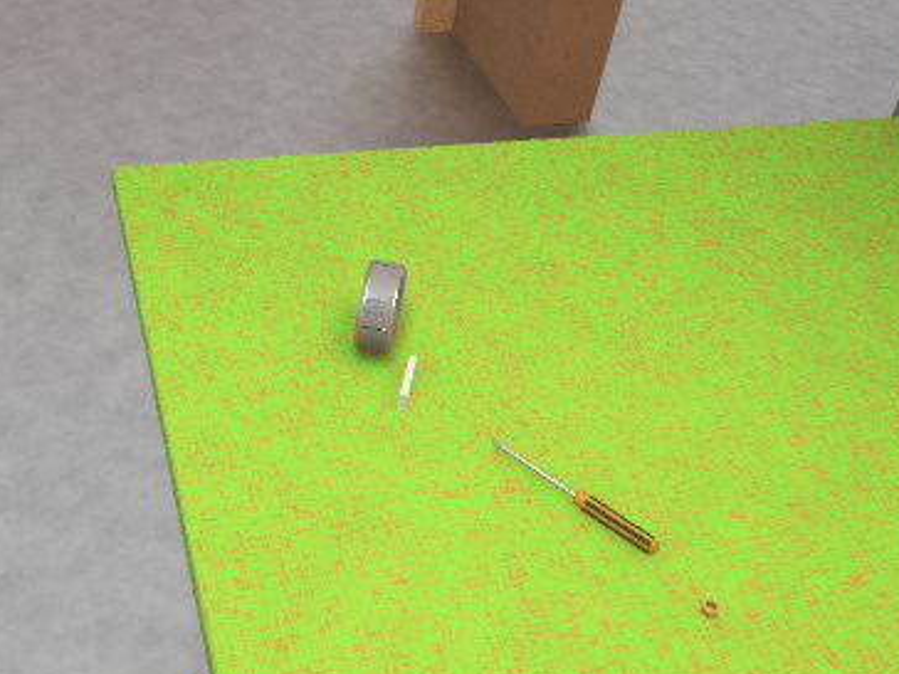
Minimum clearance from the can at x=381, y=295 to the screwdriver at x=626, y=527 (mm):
123
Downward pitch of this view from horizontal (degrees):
41
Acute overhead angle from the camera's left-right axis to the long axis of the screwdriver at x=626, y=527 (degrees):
37
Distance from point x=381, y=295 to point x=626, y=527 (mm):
281
